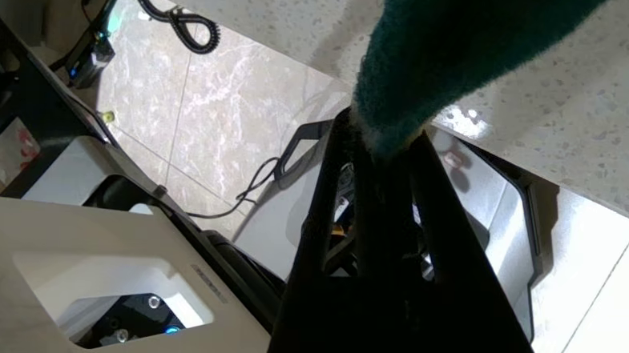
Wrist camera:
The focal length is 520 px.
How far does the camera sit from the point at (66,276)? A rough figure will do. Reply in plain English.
The point at (66,276) appears at a camera distance of 304mm.
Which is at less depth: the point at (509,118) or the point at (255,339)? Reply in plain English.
In the depth comparison of the point at (509,118) and the point at (255,339), the closer one is the point at (509,118).
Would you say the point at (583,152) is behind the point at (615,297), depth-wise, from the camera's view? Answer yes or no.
No.
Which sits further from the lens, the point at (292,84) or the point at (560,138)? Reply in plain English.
Depth comparison of the point at (560,138) and the point at (292,84): the farther is the point at (292,84).
